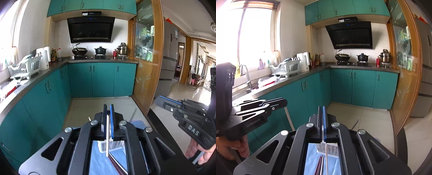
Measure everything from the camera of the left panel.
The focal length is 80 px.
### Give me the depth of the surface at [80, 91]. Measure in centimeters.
Estimated at 151.8 centimeters.

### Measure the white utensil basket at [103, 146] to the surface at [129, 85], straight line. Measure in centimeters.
Estimated: 143.0 centimeters.

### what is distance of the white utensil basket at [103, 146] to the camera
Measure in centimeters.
Depth: 30.2 centimeters.

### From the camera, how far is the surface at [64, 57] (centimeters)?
Estimated at 159.4 centimeters.

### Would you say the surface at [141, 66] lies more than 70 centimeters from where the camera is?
yes

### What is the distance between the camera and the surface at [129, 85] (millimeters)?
It's roughly 1628 millimeters from the lens.

